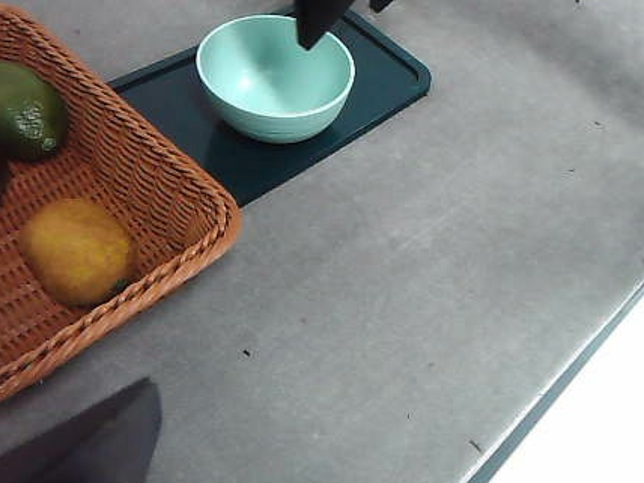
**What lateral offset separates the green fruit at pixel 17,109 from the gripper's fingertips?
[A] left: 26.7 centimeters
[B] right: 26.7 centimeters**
A

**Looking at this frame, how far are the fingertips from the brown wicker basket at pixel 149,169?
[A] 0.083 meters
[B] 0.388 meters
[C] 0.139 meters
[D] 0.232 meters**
B

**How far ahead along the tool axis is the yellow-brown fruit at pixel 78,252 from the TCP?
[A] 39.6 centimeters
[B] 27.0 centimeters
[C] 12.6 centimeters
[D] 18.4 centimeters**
B

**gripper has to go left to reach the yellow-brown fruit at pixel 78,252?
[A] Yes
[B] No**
A

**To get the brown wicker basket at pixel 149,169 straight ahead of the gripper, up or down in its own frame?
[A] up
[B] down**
B

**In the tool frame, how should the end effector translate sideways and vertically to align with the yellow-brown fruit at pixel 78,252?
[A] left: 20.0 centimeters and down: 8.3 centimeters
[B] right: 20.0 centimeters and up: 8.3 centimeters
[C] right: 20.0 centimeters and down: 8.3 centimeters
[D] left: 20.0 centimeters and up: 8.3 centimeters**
A

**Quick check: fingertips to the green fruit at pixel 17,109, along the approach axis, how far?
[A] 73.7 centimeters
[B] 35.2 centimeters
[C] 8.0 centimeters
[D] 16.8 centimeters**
B

